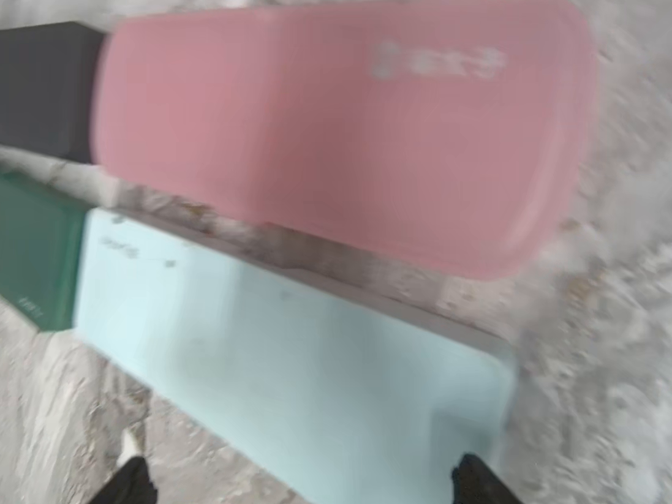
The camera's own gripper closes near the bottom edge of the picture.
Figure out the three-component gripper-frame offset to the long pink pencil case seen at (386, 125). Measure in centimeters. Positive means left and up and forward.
-2.4, +6.2, +6.9

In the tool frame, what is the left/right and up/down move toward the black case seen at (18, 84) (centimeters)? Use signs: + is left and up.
+17.5, +6.0

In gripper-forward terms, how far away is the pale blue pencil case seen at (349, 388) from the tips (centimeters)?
3.3

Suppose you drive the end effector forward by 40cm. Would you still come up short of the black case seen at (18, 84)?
no

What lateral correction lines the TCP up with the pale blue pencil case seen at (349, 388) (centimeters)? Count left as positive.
-1.3

